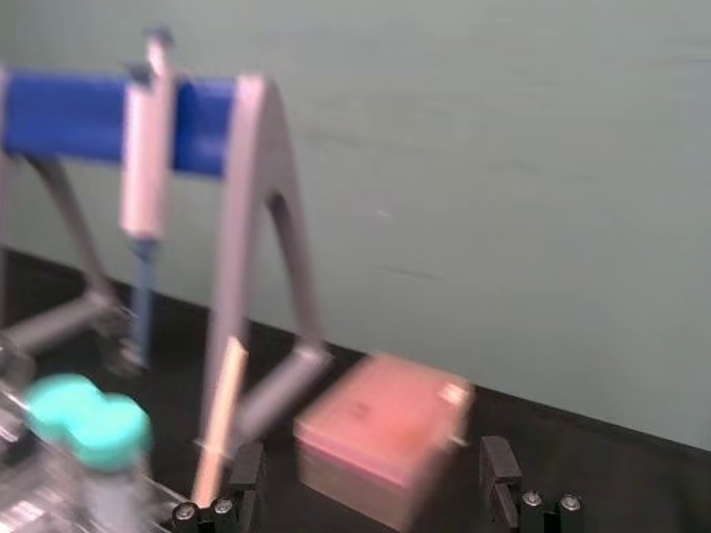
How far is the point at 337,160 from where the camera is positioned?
0.808 m

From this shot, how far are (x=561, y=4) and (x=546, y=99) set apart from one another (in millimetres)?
103

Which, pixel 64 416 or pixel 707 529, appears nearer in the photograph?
pixel 64 416

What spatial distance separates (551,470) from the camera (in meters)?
0.406

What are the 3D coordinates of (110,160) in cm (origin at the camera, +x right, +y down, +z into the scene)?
(-19.7, -8.5, 42.5)

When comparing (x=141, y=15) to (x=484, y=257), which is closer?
(x=484, y=257)

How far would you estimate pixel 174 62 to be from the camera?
0.886 m

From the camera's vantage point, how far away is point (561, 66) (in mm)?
633

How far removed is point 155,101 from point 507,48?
454mm

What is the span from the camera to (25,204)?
4.104 ft

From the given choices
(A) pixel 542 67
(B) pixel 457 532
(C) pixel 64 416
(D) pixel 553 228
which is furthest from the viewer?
(D) pixel 553 228

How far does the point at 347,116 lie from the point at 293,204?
1.293 ft

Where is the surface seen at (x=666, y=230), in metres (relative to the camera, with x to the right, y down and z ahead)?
(0.367, -0.043, 0.641)

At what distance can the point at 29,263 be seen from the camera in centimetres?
76.3

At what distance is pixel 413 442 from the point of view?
0.354m

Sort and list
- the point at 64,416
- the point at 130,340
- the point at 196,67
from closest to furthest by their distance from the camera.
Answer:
1. the point at 64,416
2. the point at 130,340
3. the point at 196,67

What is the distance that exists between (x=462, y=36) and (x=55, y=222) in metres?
1.008

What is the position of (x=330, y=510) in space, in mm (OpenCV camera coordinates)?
(-17, 167, 366)

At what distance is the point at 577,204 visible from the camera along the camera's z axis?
26.60 inches

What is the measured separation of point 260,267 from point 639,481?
0.685 meters

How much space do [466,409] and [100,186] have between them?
912 mm

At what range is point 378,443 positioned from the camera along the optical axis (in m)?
0.351

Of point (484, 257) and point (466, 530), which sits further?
point (484, 257)
